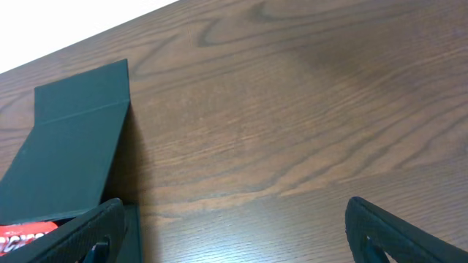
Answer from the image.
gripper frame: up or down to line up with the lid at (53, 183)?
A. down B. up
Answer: A. down
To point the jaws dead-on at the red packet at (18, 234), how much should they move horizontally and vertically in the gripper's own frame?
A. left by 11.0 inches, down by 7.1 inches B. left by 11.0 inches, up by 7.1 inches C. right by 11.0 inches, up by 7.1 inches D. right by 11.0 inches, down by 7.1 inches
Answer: A. left by 11.0 inches, down by 7.1 inches
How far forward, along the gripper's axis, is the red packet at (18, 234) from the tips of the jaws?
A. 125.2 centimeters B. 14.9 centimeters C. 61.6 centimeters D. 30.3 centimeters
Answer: B. 14.9 centimeters
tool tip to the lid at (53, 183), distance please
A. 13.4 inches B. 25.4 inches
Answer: A. 13.4 inches
